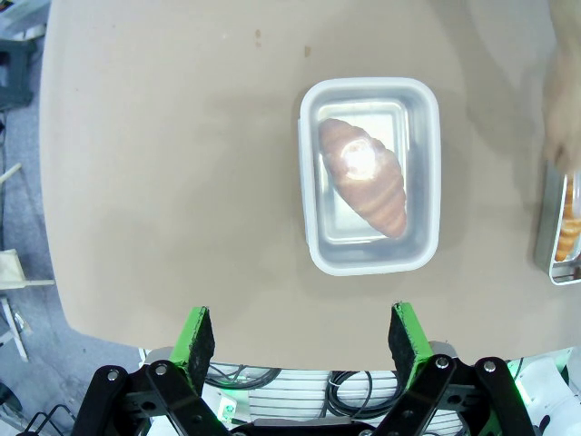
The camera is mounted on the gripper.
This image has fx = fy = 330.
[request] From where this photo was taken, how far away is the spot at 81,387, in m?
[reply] About 1.236 m
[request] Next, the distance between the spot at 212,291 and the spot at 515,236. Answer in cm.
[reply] About 40.7 cm
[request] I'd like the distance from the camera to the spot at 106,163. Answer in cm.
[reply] About 36.7 cm
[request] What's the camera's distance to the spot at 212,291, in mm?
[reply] About 407 mm
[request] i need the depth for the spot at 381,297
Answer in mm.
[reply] About 399 mm
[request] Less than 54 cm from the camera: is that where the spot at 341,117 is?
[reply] Yes
